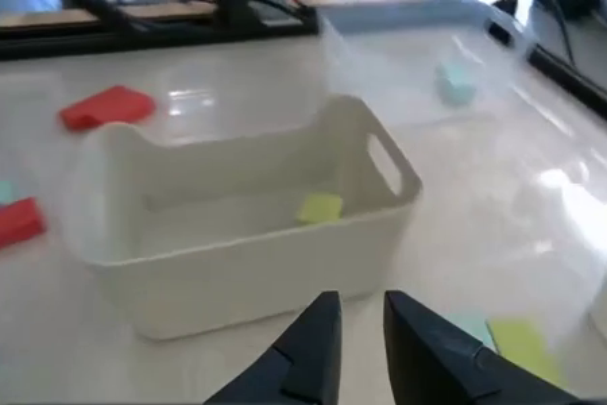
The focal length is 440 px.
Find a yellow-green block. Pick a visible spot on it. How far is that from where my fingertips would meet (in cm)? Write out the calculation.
Where the fingertips would meet: at (371, 313), depth ≈ 10.9 cm
Yellow-green block: at (321, 208), depth ≈ 31.5 cm
Forward = object depth − fingertip depth = 31.5 − 10.9 = 20.6 cm
Right of the fingertips ≈ -1.5 cm
Down from the fingertips ≈ -4.0 cm
Total distance = √(forward² + right² + down²) = √(20.6² + (-1.5)² + (-4.0)²) = 21.0 cm
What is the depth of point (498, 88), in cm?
48.8
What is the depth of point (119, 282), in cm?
21.9
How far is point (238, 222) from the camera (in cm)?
34.5
